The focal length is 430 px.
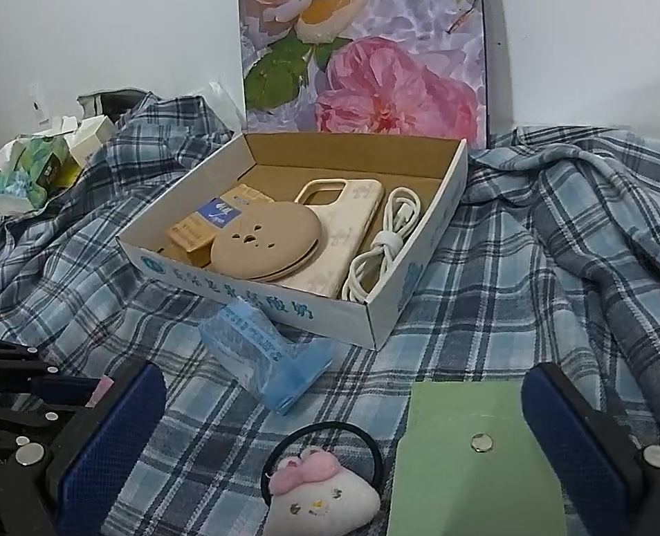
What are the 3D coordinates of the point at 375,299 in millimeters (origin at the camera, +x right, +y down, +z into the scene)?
(22, 16, 211)

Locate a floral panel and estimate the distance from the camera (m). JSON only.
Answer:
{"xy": [363, 14], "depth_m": 0.369}

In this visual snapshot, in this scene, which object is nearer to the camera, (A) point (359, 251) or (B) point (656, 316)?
(B) point (656, 316)

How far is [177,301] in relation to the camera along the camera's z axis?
31.4 centimetres

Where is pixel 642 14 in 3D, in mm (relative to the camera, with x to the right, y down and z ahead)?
(322, -255, 289)

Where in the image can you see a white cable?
[384, 243]

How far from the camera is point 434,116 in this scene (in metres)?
0.373

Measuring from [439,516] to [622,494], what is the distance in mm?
103

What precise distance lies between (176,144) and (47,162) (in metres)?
0.254

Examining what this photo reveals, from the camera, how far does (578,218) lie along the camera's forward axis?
239 mm

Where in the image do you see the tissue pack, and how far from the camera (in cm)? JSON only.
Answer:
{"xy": [266, 350], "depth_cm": 20.7}

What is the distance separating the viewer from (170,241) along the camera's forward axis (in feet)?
1.230

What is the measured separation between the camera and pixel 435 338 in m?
0.230

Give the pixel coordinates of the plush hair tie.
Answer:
(322,498)

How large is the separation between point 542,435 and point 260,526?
13.3cm

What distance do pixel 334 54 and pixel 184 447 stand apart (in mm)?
385

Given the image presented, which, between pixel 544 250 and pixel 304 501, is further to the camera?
pixel 544 250

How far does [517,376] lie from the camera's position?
195 millimetres

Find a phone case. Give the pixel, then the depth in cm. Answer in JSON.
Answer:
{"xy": [349, 222], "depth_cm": 31.3}

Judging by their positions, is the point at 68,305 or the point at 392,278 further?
the point at 68,305

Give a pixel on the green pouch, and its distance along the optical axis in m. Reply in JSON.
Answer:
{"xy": [477, 478], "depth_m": 0.152}

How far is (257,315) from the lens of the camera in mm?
226

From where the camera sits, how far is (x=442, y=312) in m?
0.245
